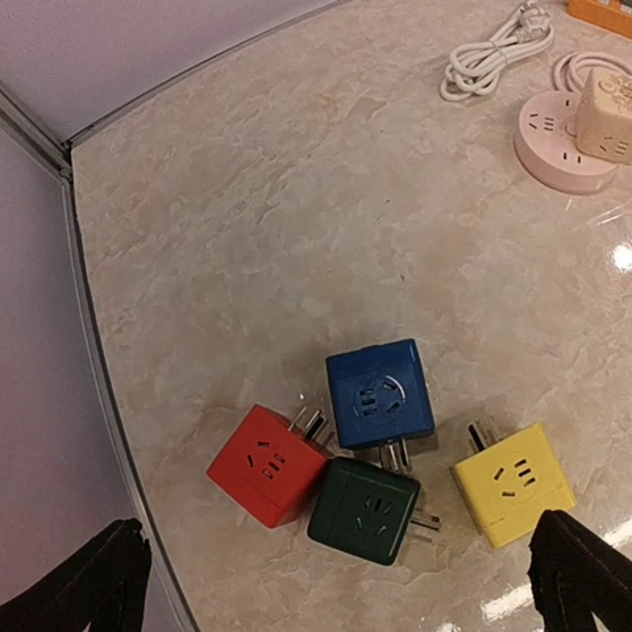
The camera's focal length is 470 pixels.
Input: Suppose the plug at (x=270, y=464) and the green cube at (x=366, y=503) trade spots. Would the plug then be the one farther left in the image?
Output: no
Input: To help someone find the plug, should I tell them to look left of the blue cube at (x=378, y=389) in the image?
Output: yes
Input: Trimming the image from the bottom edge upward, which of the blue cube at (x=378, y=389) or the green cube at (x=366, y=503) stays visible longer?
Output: the blue cube
